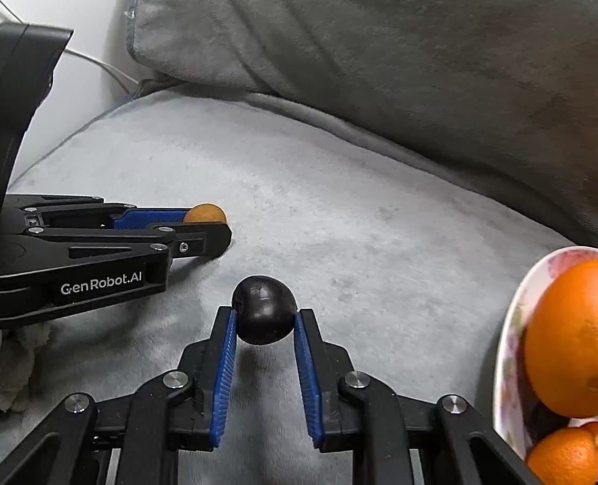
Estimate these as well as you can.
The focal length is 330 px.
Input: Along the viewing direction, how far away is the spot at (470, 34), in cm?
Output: 14.2 centimetres from the camera.
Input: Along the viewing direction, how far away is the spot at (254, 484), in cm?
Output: 10.7 centimetres from the camera.
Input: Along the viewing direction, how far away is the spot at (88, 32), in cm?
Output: 26.1 centimetres from the camera.
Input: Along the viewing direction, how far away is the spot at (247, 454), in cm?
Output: 11.6 centimetres from the camera.
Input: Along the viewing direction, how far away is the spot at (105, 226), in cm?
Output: 16.2 centimetres from the camera.
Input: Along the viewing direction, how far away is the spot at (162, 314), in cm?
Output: 16.2 centimetres from the camera.
